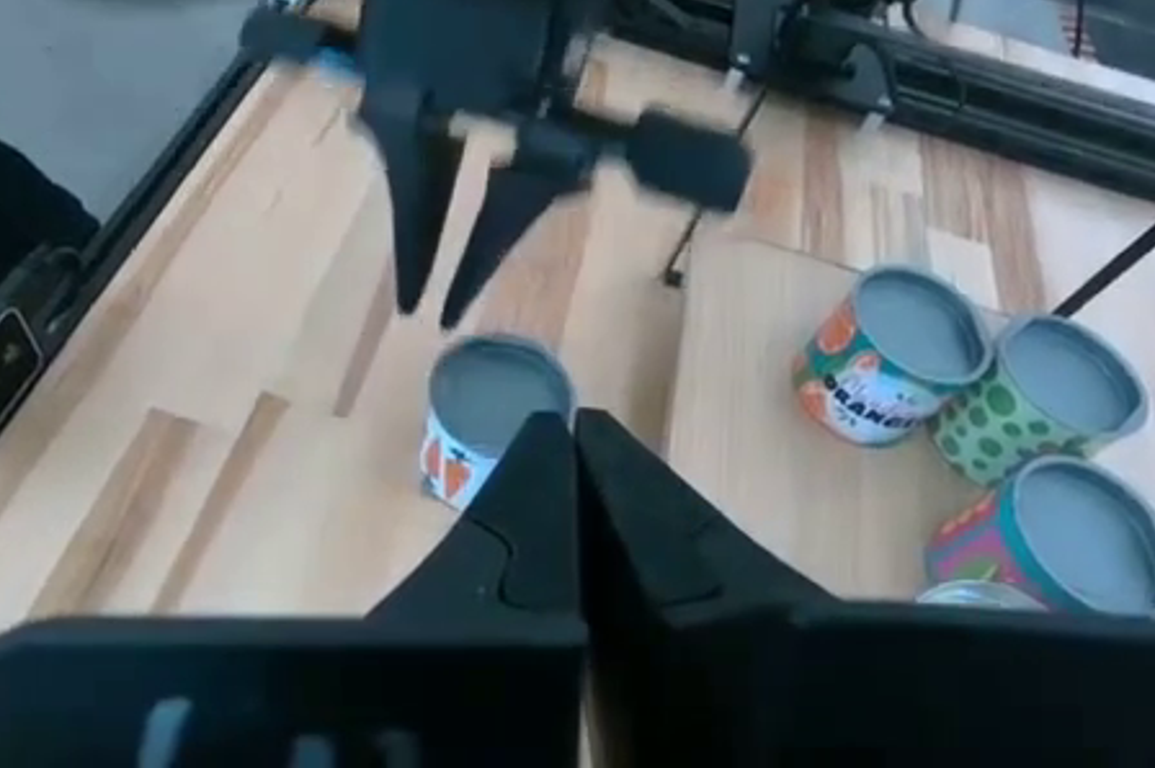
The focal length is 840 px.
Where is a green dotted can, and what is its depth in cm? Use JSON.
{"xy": [1058, 403], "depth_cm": 35.8}
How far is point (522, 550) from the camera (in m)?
0.068
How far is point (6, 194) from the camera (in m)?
0.735
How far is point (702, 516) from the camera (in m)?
0.076
